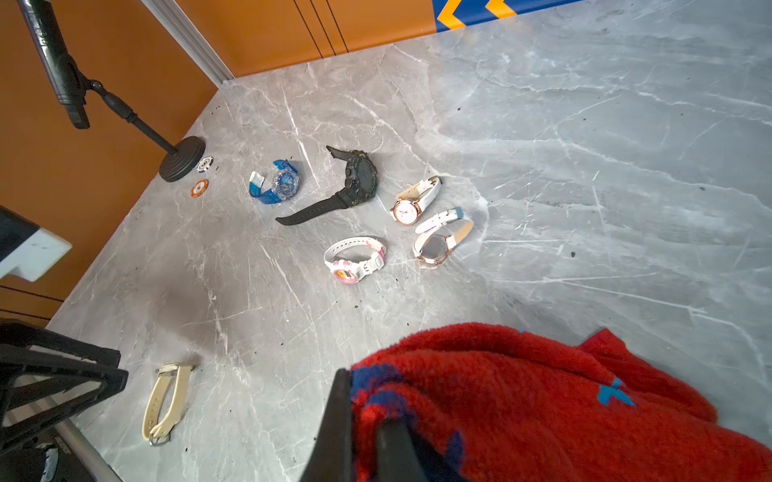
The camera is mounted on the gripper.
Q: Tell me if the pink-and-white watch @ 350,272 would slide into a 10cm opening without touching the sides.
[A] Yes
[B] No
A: A
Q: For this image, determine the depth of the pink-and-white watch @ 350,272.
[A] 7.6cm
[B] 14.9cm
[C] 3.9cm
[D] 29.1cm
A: D
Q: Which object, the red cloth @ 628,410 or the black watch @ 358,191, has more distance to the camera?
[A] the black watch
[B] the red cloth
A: A
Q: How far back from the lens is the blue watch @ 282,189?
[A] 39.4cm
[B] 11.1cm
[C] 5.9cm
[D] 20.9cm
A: A
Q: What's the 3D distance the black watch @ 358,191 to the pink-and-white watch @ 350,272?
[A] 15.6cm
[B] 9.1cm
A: B
